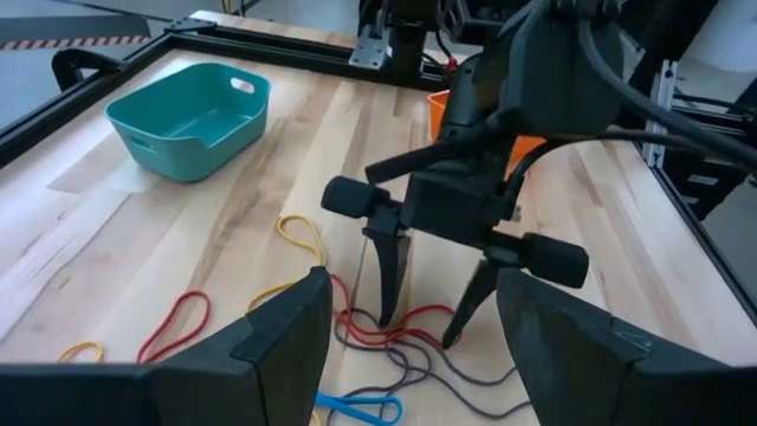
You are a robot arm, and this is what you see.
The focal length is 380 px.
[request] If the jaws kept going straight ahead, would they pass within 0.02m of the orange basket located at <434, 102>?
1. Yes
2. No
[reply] 2
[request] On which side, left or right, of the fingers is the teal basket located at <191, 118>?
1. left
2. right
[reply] 1
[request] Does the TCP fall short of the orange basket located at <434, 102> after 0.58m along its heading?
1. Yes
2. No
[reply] 2
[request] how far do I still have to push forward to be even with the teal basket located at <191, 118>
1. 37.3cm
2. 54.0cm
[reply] 1
